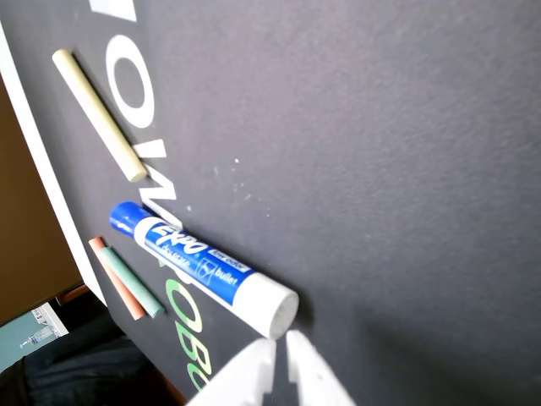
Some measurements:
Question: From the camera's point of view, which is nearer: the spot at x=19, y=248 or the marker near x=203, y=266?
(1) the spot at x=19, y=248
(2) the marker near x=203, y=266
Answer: 2

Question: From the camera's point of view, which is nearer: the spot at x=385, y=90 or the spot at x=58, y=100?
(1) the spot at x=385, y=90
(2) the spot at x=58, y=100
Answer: 1

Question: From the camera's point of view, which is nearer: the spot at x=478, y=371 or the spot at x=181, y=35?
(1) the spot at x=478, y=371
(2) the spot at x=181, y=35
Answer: 1

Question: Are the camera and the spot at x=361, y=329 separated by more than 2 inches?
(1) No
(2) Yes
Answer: 2

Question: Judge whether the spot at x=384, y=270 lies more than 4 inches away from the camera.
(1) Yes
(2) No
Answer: 2

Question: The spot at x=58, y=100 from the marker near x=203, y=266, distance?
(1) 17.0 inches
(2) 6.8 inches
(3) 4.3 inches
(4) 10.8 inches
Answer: 2

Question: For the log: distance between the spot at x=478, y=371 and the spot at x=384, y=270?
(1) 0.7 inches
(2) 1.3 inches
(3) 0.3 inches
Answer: 2

